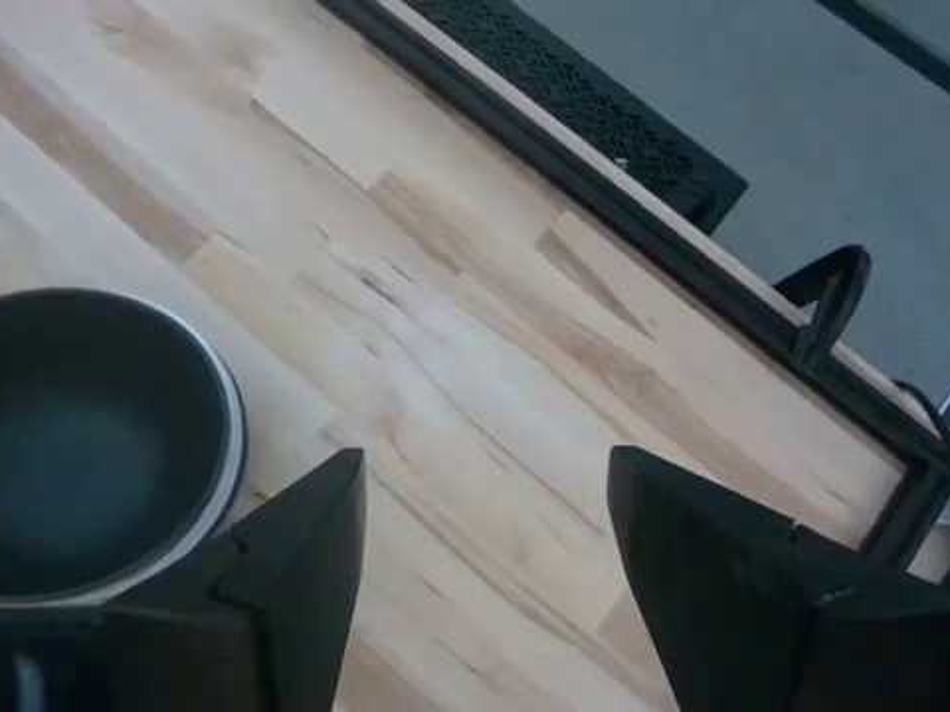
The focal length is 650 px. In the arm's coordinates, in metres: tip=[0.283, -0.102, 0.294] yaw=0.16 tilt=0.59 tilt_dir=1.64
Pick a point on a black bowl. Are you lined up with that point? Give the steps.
Black bowl: at (42, 444)
Going straight down, the gripper lands at: (413, 499)
Offset right in the image ≈ -0.195 m
Offset up in the image ≈ 0.025 m
Image right, in the arm's axes = (cos(yaw), sin(yaw)) = (cos(0.16), sin(0.16)) = (0.987, 0.159)
Image up, in the arm's axes = (-sin(yaw), cos(yaw)) = (-0.159, 0.987)
Move = offset right × image right + offset up × image up = -0.195 × (0.987, 0.159) + 0.025 × (-0.159, 0.987) = (-0.196, -0.006) m
Target = tip + move = (0.283, -0.102) + (-0.196, -0.006) = (0.087, -0.108) m
Distance to move = √((-0.196)² + (-0.006)²) = 0.196 m
Lined up (within 0.02 m)? 0.196 ≥ 0.02, so no
